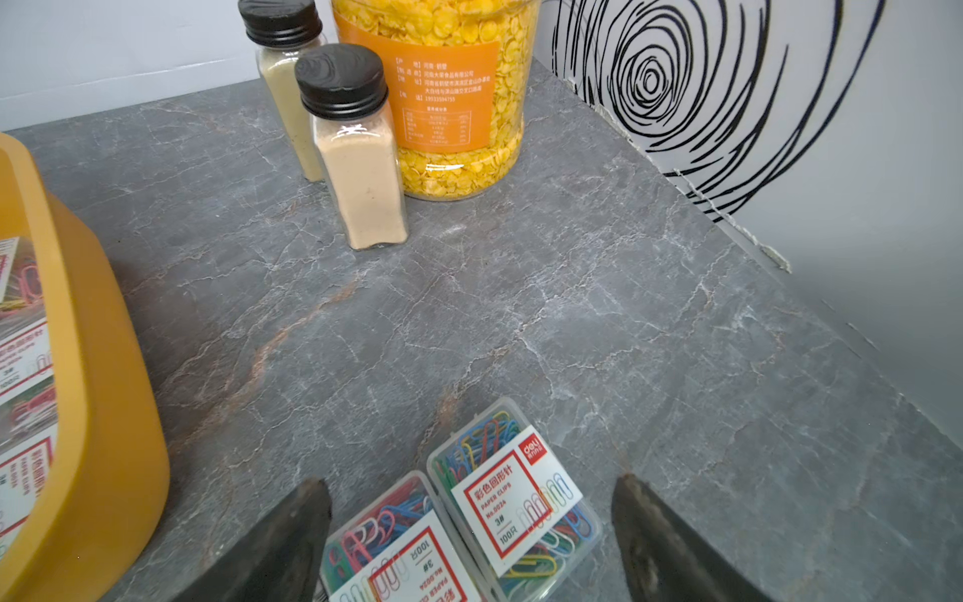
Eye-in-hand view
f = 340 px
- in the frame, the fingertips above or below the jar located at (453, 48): below
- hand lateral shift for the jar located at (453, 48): 0.012 metres left
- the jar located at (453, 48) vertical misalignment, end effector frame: 0.119 metres up
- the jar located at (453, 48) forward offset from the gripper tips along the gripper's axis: 0.153 metres
